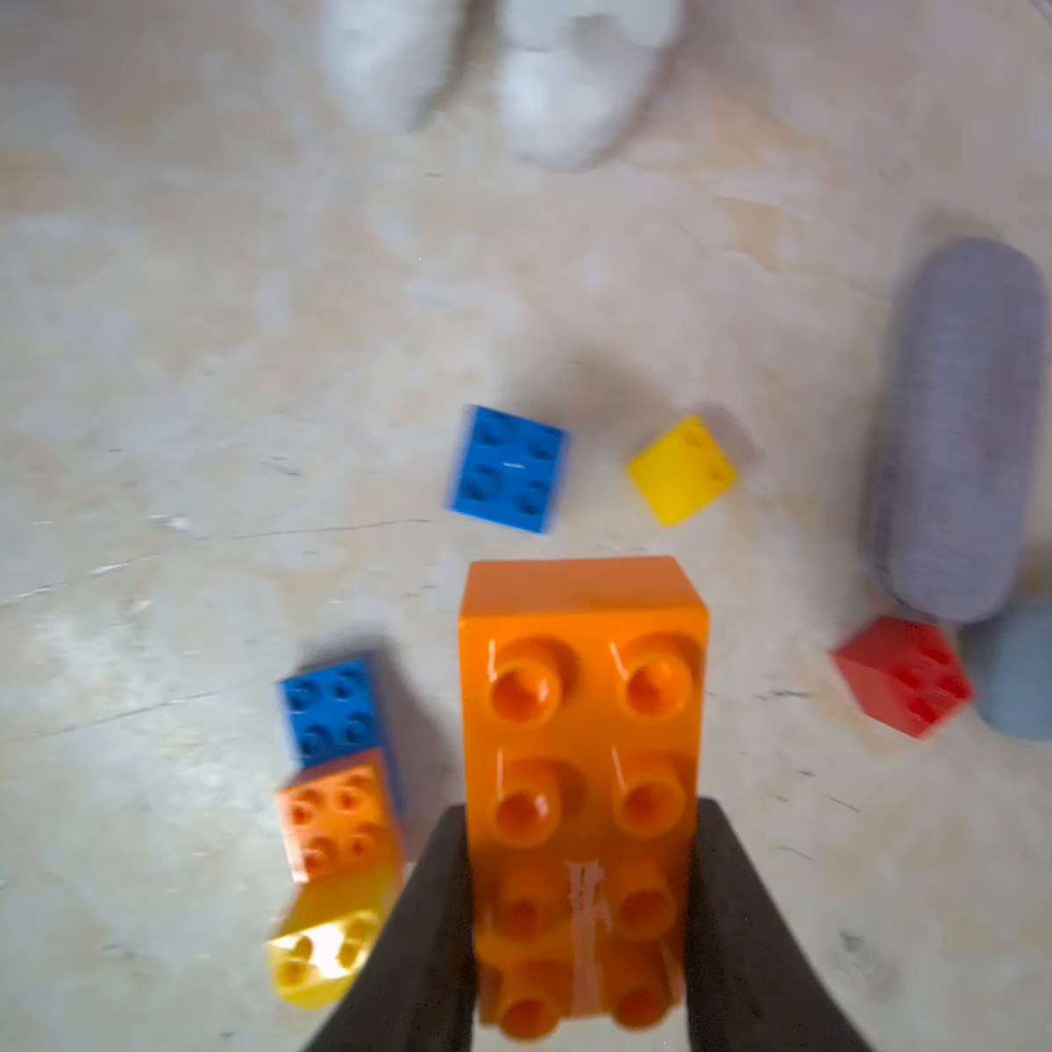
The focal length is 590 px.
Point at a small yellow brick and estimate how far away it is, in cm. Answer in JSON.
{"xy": [683, 472], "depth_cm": 24.3}
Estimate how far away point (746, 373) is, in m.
0.280
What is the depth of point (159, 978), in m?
0.235
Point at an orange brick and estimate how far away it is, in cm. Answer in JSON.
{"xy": [583, 637], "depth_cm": 7.8}
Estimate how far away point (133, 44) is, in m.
0.247
